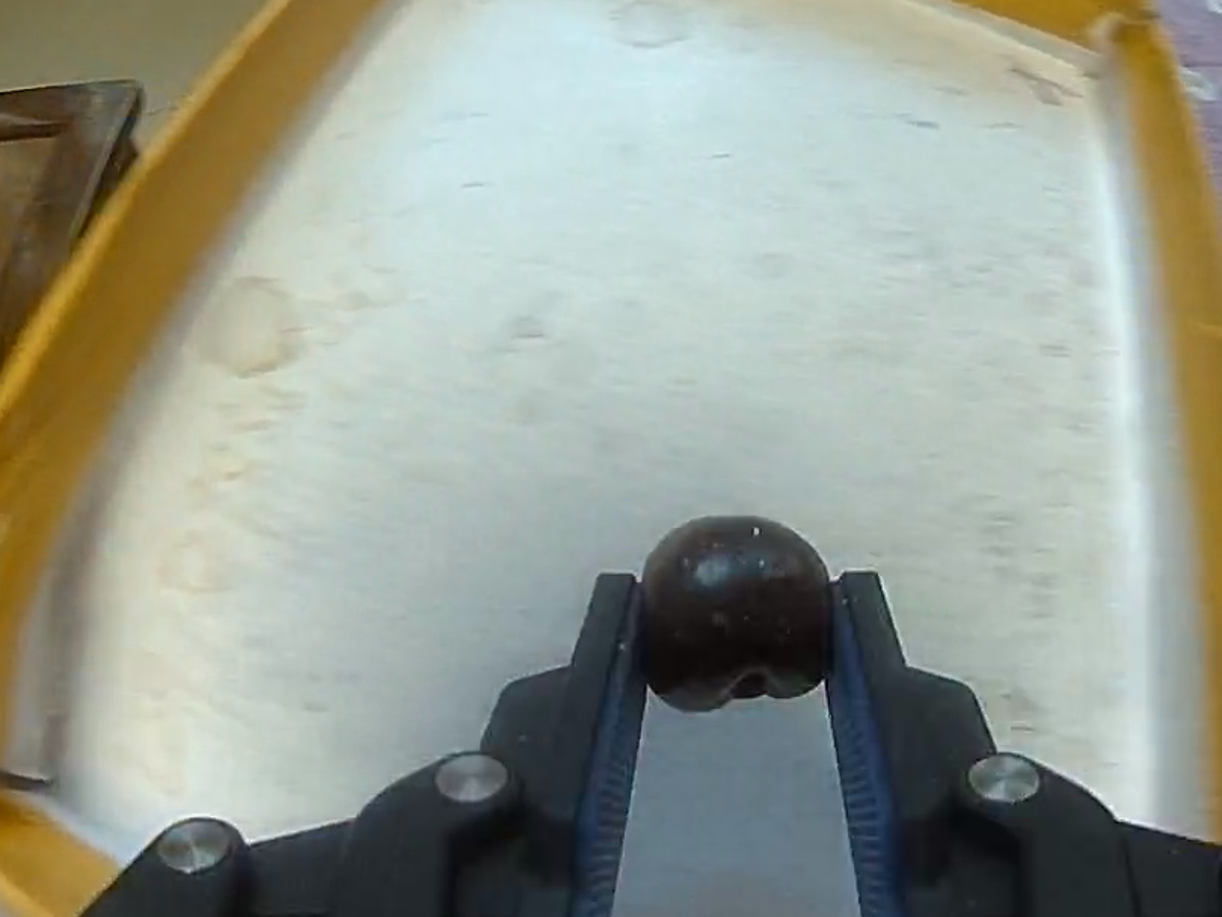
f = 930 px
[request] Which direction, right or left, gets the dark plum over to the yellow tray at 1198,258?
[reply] right
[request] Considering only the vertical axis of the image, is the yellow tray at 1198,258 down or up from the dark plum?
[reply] up
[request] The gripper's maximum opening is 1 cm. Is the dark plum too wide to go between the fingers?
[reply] Yes
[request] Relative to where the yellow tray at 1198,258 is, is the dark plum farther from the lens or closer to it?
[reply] closer
